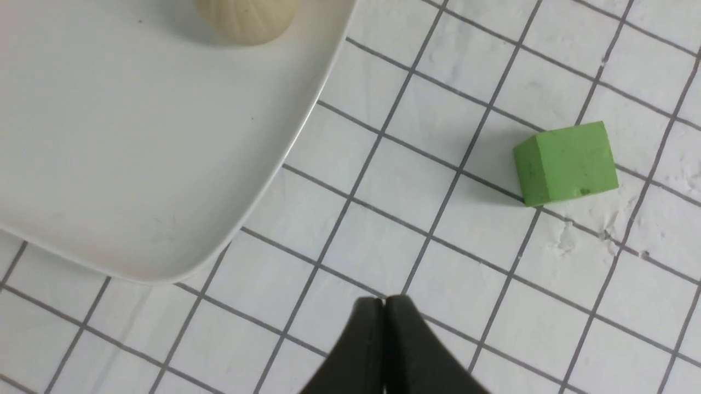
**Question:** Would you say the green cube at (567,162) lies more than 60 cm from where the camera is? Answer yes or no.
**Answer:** No.

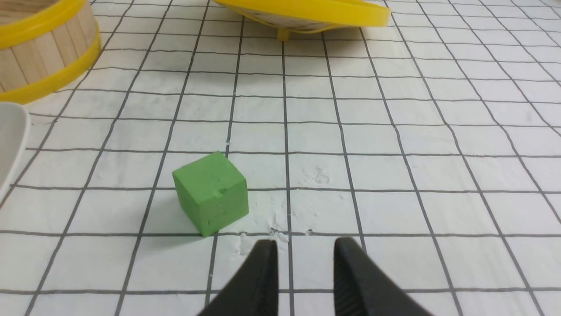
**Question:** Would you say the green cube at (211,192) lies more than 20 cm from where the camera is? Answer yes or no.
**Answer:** Yes.

